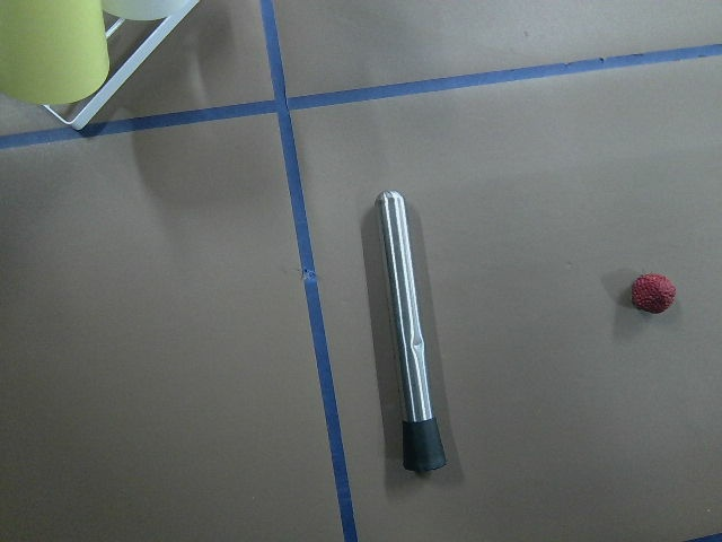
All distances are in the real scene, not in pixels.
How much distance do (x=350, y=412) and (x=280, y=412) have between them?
5.3cm

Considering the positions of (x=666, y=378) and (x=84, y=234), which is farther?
(x=666, y=378)

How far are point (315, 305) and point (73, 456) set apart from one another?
20.7cm

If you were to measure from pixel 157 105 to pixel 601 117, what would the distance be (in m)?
0.354

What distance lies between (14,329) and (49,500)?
127mm

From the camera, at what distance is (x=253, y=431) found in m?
0.394

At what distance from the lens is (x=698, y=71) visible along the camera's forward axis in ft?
1.439

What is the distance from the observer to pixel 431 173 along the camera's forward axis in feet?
1.364

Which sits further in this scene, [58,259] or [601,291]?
[601,291]

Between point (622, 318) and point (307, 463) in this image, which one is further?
point (622, 318)

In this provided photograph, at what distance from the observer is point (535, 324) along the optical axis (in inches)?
16.37

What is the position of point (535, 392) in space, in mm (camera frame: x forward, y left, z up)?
(413, -137, -93)

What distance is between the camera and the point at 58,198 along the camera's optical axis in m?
0.391

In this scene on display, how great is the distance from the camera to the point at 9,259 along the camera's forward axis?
38.5cm

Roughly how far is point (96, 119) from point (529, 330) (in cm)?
37.1

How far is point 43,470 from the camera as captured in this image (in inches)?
14.93

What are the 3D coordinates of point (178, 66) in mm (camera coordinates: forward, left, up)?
(403, 141, 160)

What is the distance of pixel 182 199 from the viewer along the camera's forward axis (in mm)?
398

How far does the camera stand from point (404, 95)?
16.42 inches

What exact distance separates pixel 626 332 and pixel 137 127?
41.6 cm

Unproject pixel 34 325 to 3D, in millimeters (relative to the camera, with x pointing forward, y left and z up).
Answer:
(384, 240, -38)
